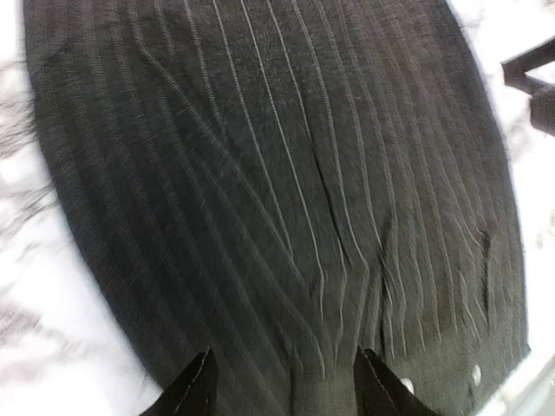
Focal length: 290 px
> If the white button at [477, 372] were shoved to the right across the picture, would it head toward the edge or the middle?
the edge
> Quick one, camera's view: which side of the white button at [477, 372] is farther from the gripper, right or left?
right
